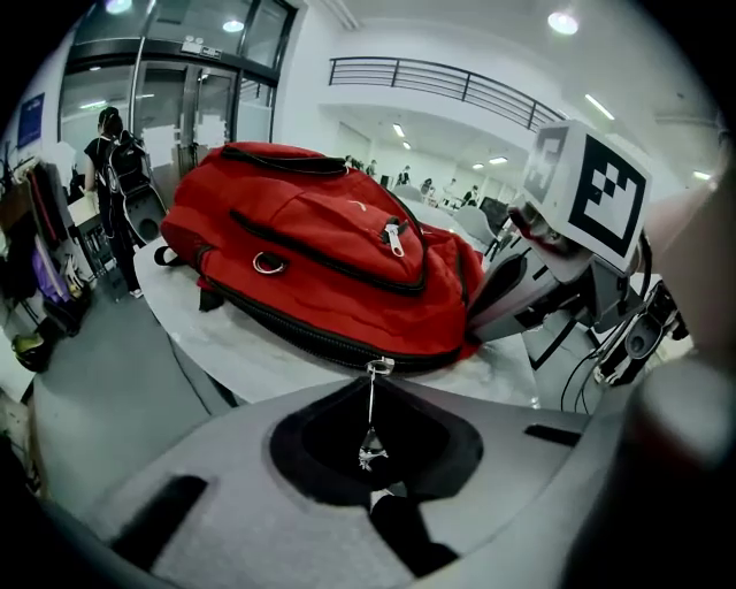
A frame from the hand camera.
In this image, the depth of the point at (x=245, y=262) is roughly 141 millimetres.
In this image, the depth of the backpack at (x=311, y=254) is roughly 155 millimetres.
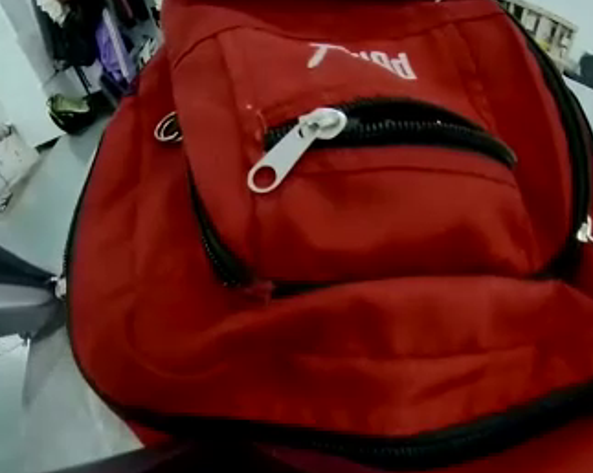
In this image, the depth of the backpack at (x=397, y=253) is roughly 109 millimetres.
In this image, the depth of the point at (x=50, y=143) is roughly 1973 millimetres.
